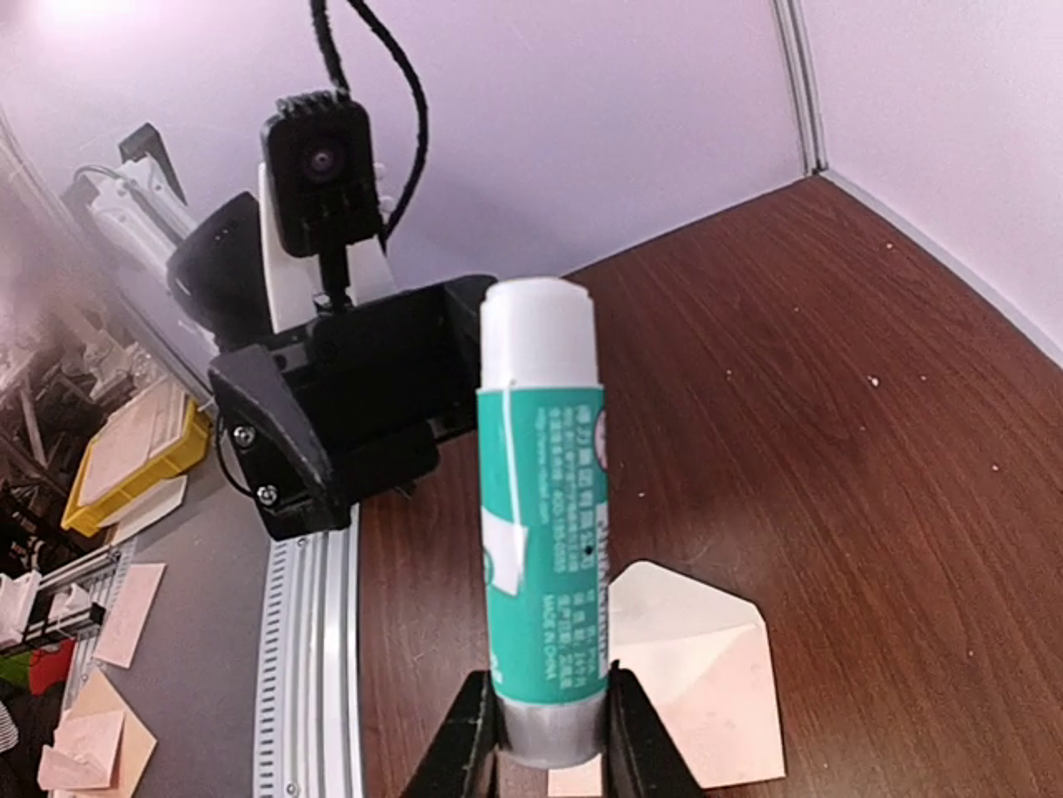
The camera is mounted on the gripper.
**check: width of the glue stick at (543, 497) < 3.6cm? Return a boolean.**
True

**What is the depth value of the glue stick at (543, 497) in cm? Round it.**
Somewhere near 8cm.

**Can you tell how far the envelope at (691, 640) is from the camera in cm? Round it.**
37cm or so.

